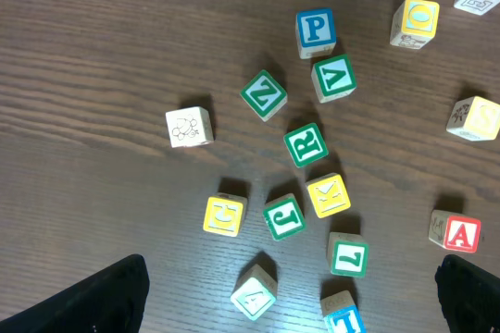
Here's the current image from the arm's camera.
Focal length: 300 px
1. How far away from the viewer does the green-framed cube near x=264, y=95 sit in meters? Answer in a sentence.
It's roughly 0.253 meters from the lens.
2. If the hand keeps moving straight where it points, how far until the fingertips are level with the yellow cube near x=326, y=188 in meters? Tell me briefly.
Looks like 0.151 meters.
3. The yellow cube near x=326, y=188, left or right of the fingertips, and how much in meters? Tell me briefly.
Estimate: 0.031 meters to the right.
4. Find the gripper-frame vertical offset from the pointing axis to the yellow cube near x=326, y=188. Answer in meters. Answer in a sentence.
You'd move 0.057 meters down.
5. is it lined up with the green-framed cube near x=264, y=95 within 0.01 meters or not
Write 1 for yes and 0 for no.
0
